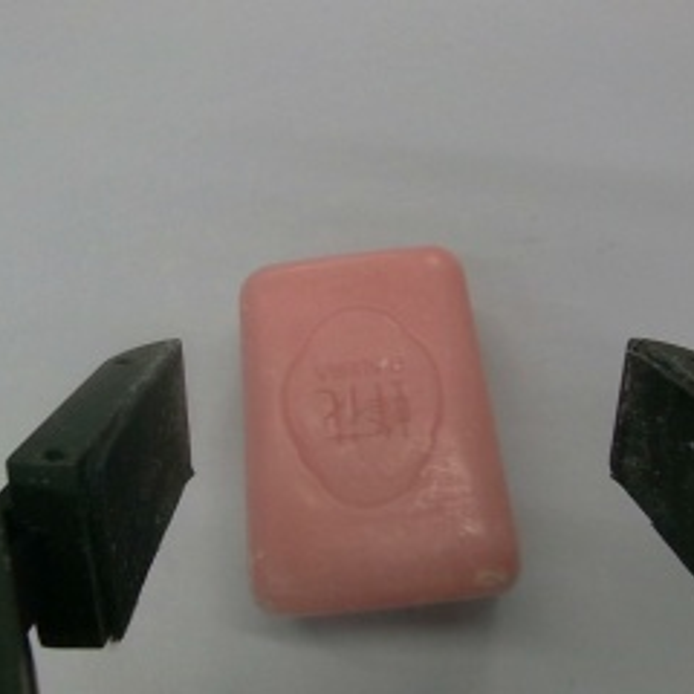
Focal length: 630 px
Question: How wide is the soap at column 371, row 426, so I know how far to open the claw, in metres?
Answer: Maybe 0.050 metres.

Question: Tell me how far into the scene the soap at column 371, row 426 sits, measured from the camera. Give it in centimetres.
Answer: Its depth is about 12.7 centimetres.

